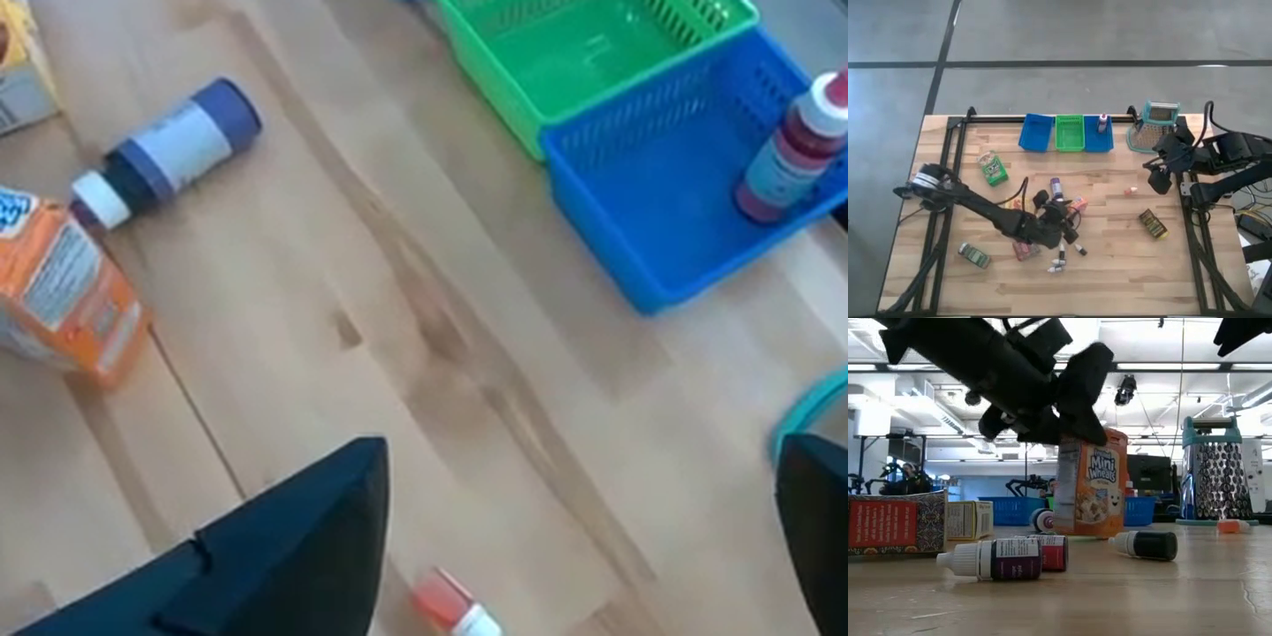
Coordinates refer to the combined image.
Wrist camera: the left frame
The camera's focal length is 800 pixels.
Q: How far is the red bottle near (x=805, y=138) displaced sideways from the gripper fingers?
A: right: 124mm
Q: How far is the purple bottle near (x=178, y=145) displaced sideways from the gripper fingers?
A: left: 186mm
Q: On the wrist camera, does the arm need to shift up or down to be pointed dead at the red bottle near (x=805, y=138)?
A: up
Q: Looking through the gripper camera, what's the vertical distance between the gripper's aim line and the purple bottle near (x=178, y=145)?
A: up: 9mm
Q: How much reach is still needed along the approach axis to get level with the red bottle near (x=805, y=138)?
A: 306mm
